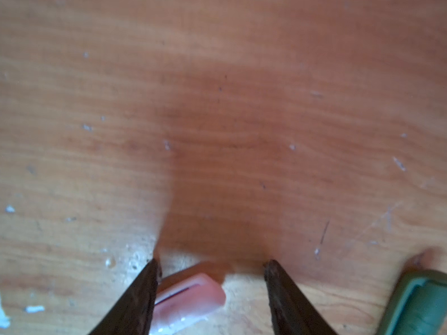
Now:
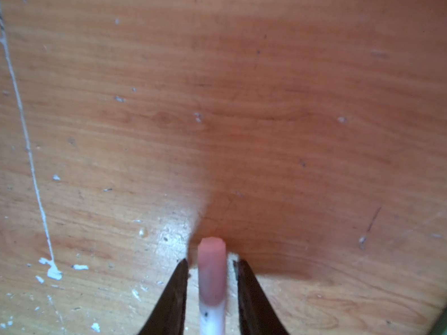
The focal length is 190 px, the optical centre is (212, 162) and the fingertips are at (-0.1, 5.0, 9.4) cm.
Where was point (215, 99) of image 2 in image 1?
[183, 129]
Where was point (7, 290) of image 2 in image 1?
out of view
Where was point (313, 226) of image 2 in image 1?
[275, 243]
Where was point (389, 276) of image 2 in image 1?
[341, 283]
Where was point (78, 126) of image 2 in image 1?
[39, 153]
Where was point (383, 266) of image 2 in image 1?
[336, 273]
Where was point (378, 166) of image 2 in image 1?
[324, 185]
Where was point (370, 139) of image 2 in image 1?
[316, 163]
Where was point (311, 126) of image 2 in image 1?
[268, 152]
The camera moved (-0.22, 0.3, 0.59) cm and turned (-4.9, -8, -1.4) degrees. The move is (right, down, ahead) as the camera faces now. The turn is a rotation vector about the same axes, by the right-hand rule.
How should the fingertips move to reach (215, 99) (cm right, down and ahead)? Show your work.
Same point in image 1: (183, 129)
Lens distortion: small, but non-square pixels can throw off triangulation
Estimated depth ≈ 8.0 cm
Right of the camera ≈ 0.1 cm
Down from the camera ≈ -2.5 cm
From the fingertips = (right, down, depth) − fingertips = (0.1, -2.5, 8.0) − (-0.1, 5.0, 9.4) = (0.2, -7.5, -1.4) cm
If I closed now, would that point be between the fingertips? no
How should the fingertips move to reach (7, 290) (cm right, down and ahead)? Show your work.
Same point in image 1: out of view, so can't triangulate
Estimated depth ≈ 13.0 cm
Right of the camera ≈ -14.1 cm
Down from the camera ≈ 8.3 cm
From the fingertips = (right, down, depth) − fingertips = (-14.1, 8.3, 13.0) − (-0.1, 5.0, 9.4) = (-14.0, 3.3, 3.6) cm
If I closed now, would that point be between the fingertips? no
